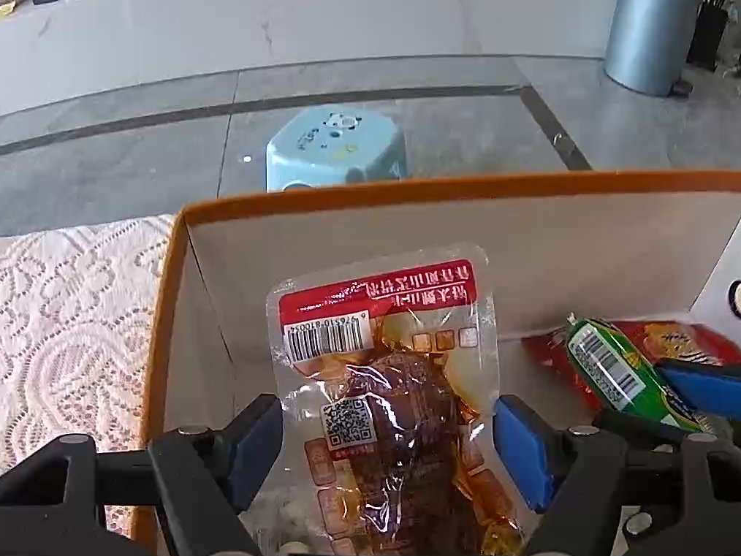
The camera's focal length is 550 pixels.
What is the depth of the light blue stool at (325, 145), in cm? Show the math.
Actual size ≈ 23.9 cm
Endpoints: (266, 152), (403, 138)
Size in the image = √((403 − 266)² + (152 − 138)²) = 138 px
Distance = focal length × actual size / size in the image = 550 × 23.9 / 138 = 95.3 cm
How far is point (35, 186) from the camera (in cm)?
110.5
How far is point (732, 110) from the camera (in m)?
1.390
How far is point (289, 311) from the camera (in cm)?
15.5
